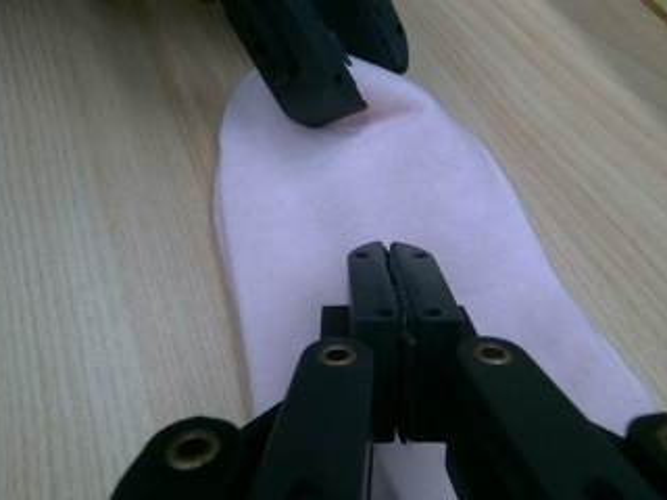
the spot at pixel column 111, row 334 depth (from camera) ... 10.9cm
the sock at column 324, row 196 depth ... 11.5cm
viewer distance to the spot at pixel column 497, row 167 ... 13.0cm
depth of the spot at pixel column 530, row 378 ... 6.0cm
the spot at pixel column 73, row 246 depth estimate ... 11.9cm
real distance the sock at column 324, row 196 to the spot at pixel column 530, row 378 ... 6.9cm
